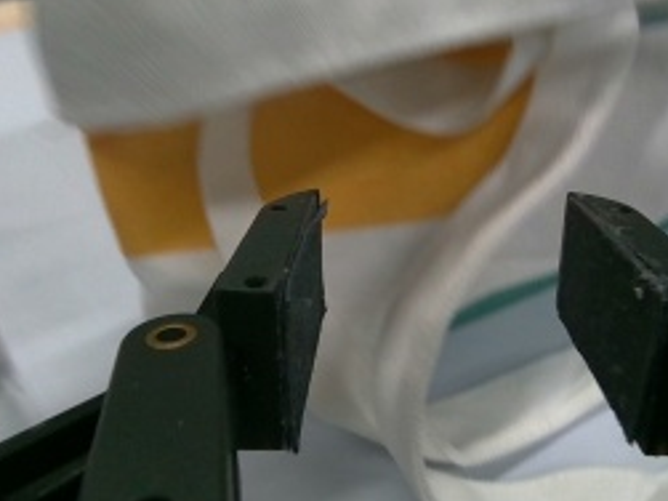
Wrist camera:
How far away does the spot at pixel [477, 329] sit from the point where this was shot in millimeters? 206 millimeters
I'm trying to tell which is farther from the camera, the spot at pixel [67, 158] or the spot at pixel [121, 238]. The spot at pixel [67, 158]
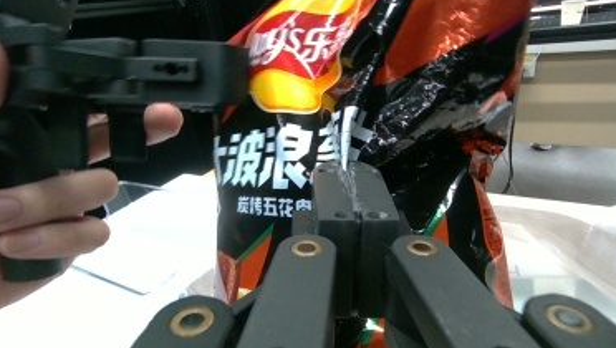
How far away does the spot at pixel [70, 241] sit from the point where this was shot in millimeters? 168 millimeters
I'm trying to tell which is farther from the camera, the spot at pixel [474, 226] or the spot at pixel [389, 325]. The spot at pixel [474, 226]
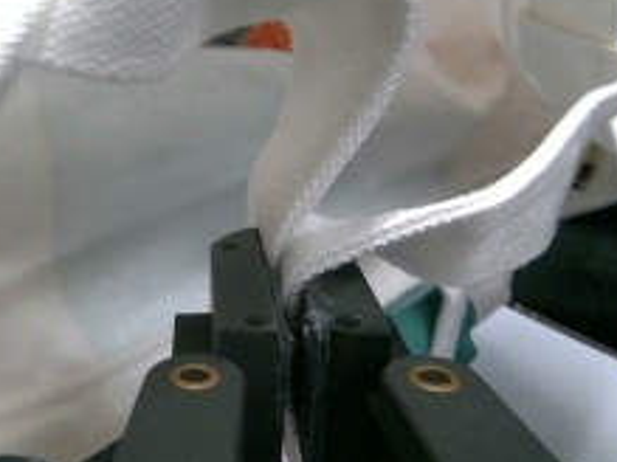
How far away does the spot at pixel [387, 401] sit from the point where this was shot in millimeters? 71 millimeters
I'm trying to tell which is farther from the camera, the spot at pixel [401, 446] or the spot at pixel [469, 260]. The spot at pixel [469, 260]
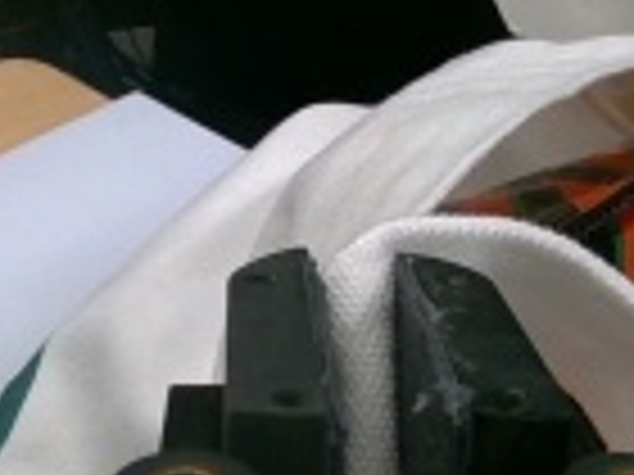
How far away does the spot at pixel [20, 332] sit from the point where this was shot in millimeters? 371 millimeters
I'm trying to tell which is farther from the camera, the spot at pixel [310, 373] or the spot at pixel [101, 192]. The spot at pixel [101, 192]
